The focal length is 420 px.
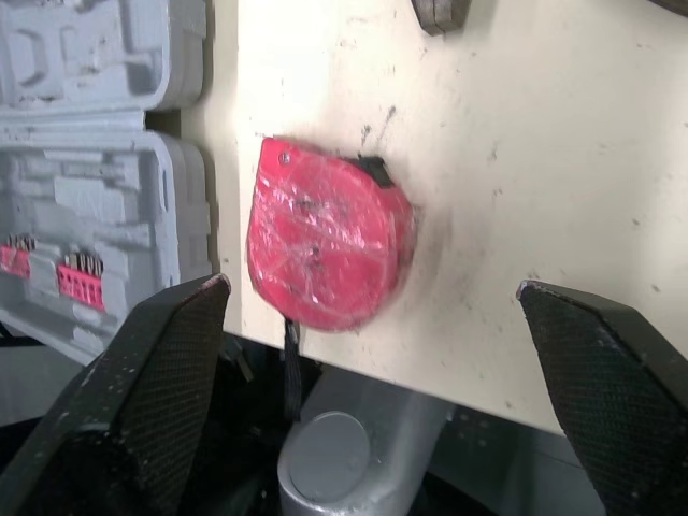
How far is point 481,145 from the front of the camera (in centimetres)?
12.0

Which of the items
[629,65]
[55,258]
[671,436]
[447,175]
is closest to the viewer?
[671,436]

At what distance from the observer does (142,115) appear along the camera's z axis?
0.159m

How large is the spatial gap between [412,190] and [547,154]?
0.132ft

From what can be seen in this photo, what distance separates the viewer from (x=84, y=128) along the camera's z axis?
0.183m

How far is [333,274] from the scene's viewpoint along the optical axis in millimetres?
134

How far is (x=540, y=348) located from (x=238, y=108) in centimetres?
13.6

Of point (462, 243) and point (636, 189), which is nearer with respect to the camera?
point (636, 189)

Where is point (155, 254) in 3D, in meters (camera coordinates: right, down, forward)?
(-0.087, -0.004, 0.192)

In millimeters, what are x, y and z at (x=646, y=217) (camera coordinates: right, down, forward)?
(75, -11, 103)

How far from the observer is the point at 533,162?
11.4 cm

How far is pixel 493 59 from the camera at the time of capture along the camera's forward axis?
0.374ft

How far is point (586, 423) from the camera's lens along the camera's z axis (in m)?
0.075

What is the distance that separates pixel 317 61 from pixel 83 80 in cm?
10.9

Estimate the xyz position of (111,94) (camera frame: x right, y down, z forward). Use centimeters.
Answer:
(-9.4, -6.8, 16.8)

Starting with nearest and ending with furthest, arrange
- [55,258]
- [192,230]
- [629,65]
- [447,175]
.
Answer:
[629,65] → [447,175] → [192,230] → [55,258]

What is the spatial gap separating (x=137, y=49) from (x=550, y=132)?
0.532ft

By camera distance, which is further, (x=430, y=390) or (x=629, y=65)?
(x=430, y=390)

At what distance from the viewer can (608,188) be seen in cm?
10.6

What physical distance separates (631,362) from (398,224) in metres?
0.070

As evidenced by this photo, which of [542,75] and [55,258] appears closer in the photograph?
[542,75]

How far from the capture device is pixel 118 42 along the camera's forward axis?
17.7 cm

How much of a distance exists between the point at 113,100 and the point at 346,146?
101 mm
